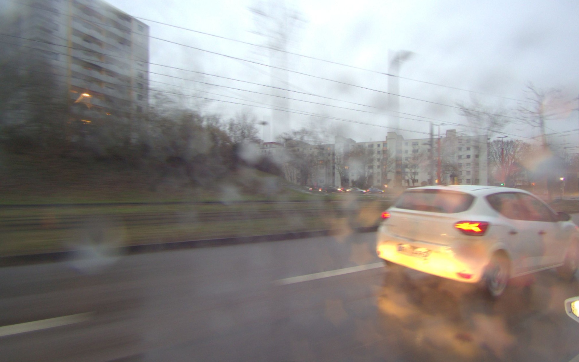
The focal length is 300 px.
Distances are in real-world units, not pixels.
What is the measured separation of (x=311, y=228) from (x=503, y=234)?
17.4 ft

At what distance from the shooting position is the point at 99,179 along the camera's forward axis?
28754mm

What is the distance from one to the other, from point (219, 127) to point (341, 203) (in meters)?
33.2

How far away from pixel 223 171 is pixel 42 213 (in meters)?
26.7

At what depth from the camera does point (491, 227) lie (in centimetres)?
381

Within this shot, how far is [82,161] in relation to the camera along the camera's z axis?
1216 inches

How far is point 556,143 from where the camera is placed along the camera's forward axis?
23.1 m

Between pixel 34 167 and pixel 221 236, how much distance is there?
3034 cm

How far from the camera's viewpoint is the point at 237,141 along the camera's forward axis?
44404 millimetres

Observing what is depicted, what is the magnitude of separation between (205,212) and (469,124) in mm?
13290

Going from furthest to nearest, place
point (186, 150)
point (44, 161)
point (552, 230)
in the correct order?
point (186, 150), point (44, 161), point (552, 230)

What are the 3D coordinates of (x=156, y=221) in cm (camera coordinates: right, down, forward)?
(-460, 125, 1006)

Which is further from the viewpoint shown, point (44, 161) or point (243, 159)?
point (243, 159)

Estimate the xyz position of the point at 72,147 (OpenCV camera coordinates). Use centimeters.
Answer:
(-2451, -379, 3316)

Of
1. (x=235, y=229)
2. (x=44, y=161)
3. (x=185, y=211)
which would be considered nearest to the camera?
(x=235, y=229)

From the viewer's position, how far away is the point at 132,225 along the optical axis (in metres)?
8.91

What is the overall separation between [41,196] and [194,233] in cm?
2421

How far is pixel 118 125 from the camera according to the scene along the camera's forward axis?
25.8 metres

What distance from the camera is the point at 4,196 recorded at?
22681 millimetres

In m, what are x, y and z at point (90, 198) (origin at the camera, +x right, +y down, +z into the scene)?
(-17.13, 1.29, 25.24)

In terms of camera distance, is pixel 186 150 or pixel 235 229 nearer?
pixel 235 229

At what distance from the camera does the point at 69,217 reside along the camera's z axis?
36.9 feet

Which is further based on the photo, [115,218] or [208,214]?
[208,214]
